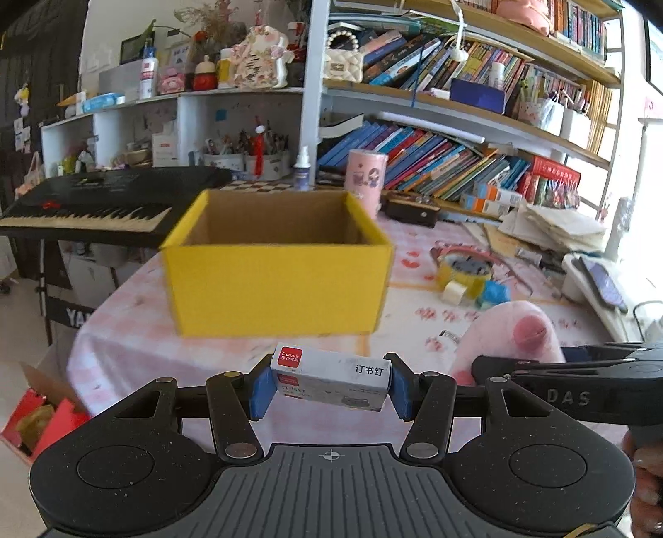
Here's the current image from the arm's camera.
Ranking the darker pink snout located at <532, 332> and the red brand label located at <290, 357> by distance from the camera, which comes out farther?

That would be the darker pink snout.

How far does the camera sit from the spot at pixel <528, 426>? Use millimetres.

Roughly 61 millimetres from the viewpoint.

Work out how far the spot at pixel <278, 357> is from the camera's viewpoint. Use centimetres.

12.7 centimetres from the camera.

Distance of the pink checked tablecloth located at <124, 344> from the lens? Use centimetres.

Somewhere near 29.9 centimetres.

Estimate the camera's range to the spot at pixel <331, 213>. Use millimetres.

It's 480 millimetres away.

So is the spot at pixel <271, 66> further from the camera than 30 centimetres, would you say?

yes

